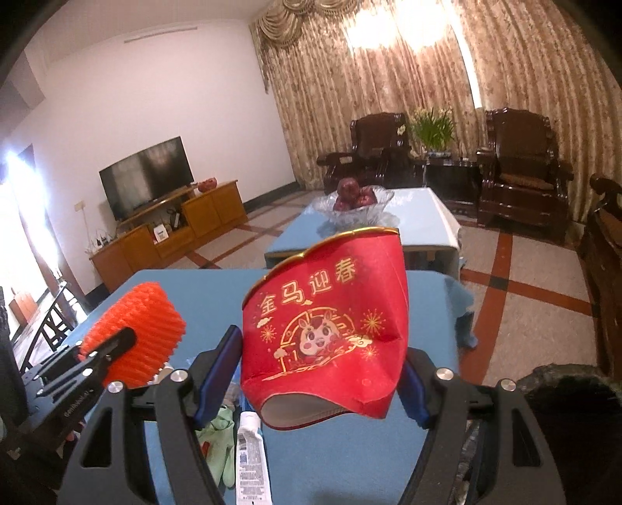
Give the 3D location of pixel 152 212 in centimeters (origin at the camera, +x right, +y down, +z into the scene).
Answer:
(-191.7, -63.3, 238.6)

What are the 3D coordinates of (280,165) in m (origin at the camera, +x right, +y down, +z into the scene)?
(-0.513, -1.673, 3.767)

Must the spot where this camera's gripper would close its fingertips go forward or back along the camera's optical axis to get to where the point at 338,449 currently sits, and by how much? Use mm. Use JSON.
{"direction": "forward", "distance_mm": 84}

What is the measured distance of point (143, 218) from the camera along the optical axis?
7.541 ft

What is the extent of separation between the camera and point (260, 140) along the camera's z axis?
3392 mm

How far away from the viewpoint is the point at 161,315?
185 millimetres

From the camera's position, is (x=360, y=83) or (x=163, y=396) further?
(x=360, y=83)

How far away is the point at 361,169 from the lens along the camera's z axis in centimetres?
241.8

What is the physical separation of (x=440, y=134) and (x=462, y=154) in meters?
0.60

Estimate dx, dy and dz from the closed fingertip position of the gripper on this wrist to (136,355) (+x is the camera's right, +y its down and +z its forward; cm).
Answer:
(-15.2, 4.2, 2.6)

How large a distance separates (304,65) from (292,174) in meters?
1.94

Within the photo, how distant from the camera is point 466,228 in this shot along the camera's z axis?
1.55 m

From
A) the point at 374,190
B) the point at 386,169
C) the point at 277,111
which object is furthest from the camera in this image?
the point at 277,111

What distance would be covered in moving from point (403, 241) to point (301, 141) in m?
3.49

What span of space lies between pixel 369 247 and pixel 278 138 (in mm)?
4145

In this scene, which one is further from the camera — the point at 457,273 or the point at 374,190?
the point at 374,190

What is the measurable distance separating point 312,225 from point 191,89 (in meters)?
3.25

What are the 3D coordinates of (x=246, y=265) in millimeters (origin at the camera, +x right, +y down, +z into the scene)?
(-528, 5, 1906)

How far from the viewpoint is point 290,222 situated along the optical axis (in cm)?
260.5

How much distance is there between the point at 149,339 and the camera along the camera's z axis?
170 mm

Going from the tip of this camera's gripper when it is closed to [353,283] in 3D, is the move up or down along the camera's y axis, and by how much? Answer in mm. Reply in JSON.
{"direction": "up", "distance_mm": 29}

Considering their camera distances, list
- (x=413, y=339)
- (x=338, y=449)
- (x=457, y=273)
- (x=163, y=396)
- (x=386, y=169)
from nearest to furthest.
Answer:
(x=163, y=396) < (x=338, y=449) < (x=413, y=339) < (x=457, y=273) < (x=386, y=169)

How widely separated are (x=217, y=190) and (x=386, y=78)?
96.96 inches

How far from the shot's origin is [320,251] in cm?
11.3

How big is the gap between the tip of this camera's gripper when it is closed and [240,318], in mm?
386

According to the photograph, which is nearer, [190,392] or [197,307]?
[190,392]

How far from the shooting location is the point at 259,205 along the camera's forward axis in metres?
3.63
